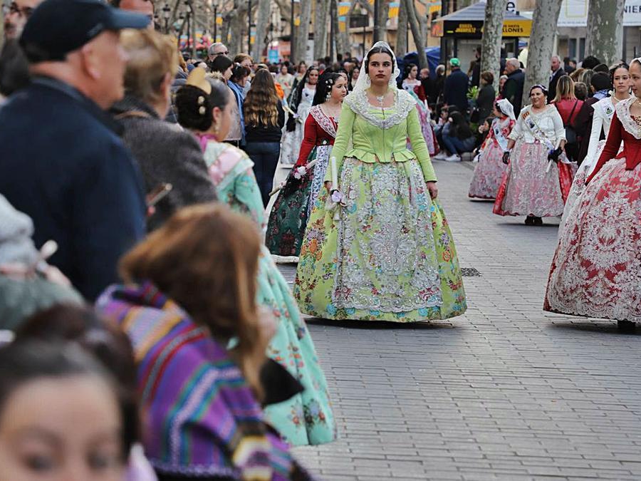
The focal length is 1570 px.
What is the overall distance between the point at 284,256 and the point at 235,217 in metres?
11.0

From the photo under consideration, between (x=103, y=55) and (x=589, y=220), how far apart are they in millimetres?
6953

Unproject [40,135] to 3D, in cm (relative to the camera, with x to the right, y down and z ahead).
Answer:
(-63, -24, 351)

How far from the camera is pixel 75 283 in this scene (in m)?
3.58

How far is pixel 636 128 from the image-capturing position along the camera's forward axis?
1005 centimetres

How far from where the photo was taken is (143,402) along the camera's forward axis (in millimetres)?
2987

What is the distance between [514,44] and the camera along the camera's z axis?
145 feet

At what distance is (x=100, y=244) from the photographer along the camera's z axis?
136 inches

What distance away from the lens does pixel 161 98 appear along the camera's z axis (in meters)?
4.72

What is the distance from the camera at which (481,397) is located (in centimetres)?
781

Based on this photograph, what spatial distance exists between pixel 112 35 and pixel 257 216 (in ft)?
6.69

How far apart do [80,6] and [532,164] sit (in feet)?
49.7

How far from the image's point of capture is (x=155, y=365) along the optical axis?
3.00 metres

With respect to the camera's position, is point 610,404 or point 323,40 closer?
point 610,404

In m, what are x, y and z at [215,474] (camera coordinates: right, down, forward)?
(-0.20, 0.44, 2.98)

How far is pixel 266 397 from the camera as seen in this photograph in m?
3.59

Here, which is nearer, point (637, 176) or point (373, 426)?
point (373, 426)

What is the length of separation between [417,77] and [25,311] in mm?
33743

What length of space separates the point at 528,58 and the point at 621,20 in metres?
2.42

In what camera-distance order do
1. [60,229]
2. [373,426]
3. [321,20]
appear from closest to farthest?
1. [60,229]
2. [373,426]
3. [321,20]

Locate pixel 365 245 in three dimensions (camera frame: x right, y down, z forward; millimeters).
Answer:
(289, 32, 10232)

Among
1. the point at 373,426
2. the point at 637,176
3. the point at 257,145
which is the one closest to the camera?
the point at 373,426

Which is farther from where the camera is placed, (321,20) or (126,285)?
(321,20)
